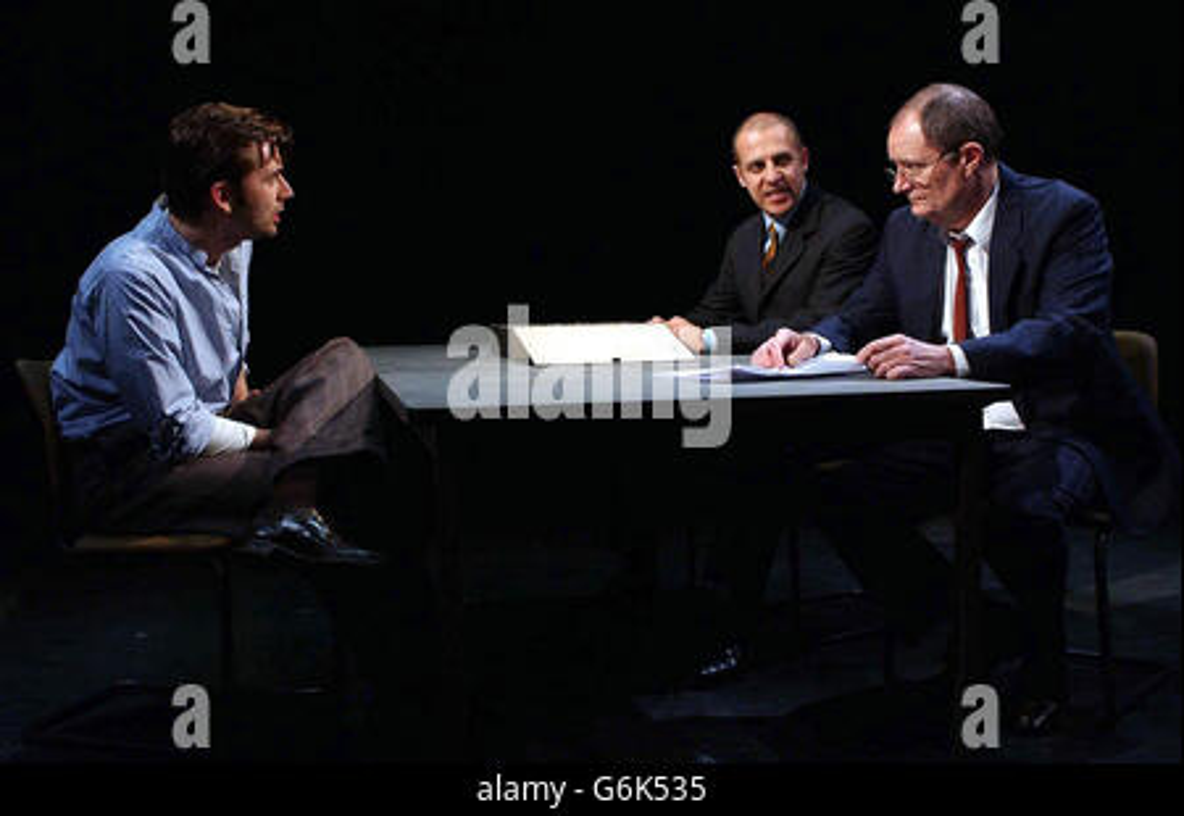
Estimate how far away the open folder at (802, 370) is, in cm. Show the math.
Edges: (698, 372), (861, 363)
Physical span across the line of sight ~ 31.7 cm
Span in pixels = sqrt((861 - 698)**2 + (372 - 363)**2) = 163 px
Focal length ~ 1350 px
Depth = focal length * physical span / span in pixels = 1350 * 31.7 / 163 = 262.5 cm
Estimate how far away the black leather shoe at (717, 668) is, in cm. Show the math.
Edges: (689, 687), (743, 646)
Physical span across the line of sight ~ 17.0 cm
Span in pixels = sqrt((743 - 689)**2 + (687 - 646)**2) = 68 px
Depth = focal length * physical span / span in pixels = 1350 * 17.0 / 68 = 337.5 cm
